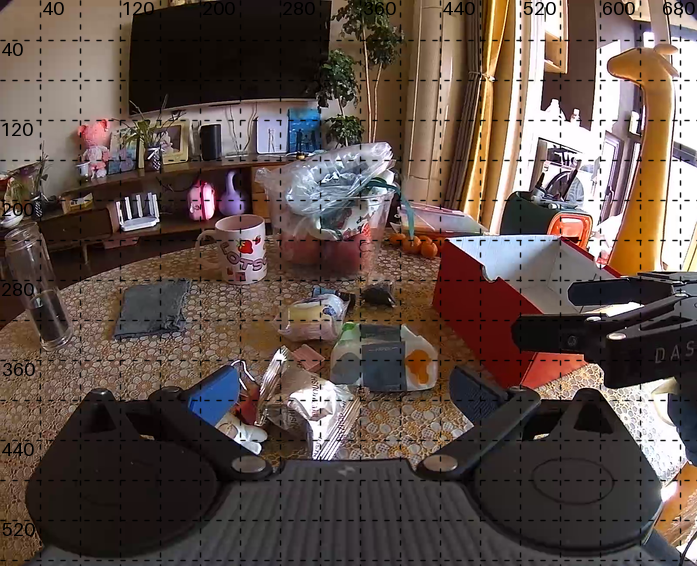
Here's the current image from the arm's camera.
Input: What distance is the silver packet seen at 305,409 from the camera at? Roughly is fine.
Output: 27 cm
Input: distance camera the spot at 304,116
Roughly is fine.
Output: 180 cm
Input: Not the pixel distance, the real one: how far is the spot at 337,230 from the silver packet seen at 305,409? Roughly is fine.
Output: 31 cm
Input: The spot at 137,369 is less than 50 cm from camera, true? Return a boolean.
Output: true
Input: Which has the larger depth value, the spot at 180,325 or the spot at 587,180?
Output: the spot at 587,180
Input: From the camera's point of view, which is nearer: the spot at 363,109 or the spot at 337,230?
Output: the spot at 337,230
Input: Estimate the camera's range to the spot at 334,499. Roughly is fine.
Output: 5 cm
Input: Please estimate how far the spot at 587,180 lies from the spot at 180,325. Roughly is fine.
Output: 253 cm
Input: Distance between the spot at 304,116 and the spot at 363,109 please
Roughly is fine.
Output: 37 cm
